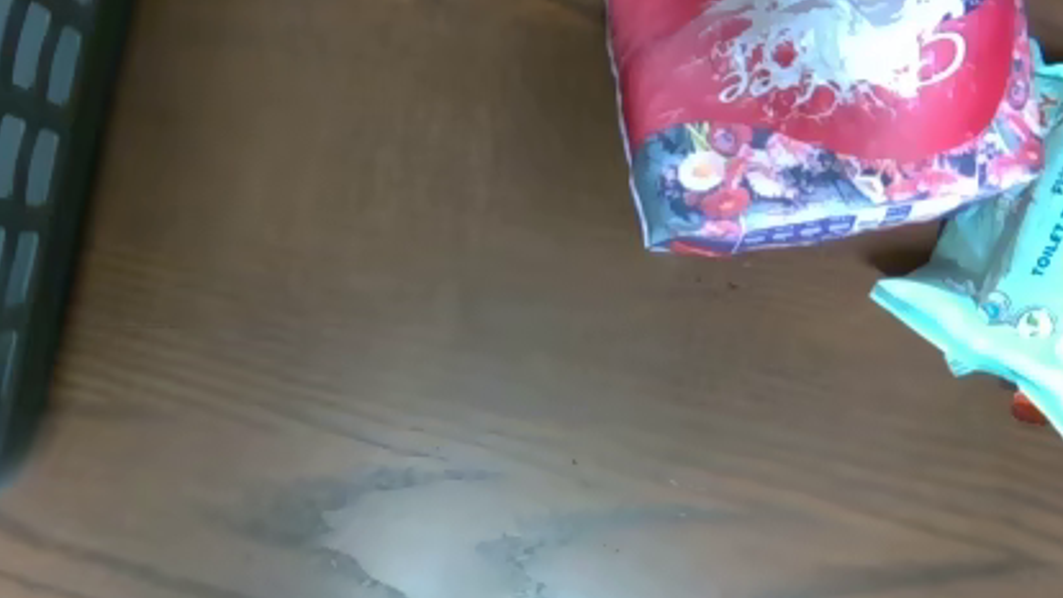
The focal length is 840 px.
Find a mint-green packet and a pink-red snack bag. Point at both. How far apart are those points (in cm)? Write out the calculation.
Mint-green packet: at (1015, 296), depth ~ 28.0 cm
Pink-red snack bag: at (822, 44), depth ~ 26.2 cm
Gap across the image ~ 10.6 cm
Depth gap = 28.0 - 26.2 = 1.8 cm
Straight-line distance = sqrt(gap across the image**2 + depth gap**2) = sqrt(10.6**2 + 1.8**2) = 10.8 cm
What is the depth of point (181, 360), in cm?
34.5
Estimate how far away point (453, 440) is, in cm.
34.1
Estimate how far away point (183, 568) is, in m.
0.351
